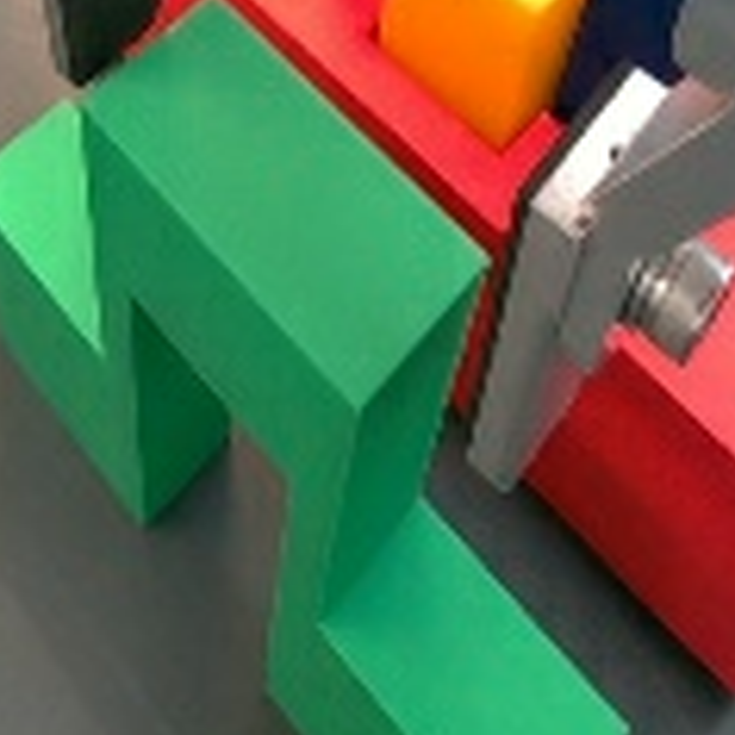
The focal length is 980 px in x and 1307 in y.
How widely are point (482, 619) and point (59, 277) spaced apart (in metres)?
0.10

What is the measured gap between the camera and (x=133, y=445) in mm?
207

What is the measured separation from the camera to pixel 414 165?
0.22 meters

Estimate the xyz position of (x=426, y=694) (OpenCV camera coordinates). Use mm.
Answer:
(10, 44, 176)

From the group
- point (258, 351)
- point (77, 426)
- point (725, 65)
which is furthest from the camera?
point (77, 426)

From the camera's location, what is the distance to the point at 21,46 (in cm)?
29.2

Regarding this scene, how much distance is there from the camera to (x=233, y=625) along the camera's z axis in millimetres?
223

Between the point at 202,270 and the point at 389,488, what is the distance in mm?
45

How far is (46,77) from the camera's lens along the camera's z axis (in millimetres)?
288

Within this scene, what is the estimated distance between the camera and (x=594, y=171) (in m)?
0.11

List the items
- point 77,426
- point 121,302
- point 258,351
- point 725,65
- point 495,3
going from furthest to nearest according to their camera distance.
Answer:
point 77,426 > point 495,3 > point 121,302 > point 258,351 > point 725,65

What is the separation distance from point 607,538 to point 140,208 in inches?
5.14

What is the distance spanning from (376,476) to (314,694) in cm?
5.3

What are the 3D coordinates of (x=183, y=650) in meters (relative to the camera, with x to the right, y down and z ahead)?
(-0.042, 0.049, 0.219)

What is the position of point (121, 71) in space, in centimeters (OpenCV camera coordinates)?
(-4.1, -3.7, 15.8)

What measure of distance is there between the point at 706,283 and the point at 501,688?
0.09 m

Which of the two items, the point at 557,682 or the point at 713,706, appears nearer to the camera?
the point at 557,682

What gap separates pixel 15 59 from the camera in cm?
29.0

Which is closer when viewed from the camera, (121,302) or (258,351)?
(258,351)

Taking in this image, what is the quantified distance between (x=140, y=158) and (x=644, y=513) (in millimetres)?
129

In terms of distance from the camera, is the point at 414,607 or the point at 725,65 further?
the point at 414,607

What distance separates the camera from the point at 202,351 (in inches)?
6.35

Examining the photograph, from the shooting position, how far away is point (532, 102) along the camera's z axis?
22.3cm
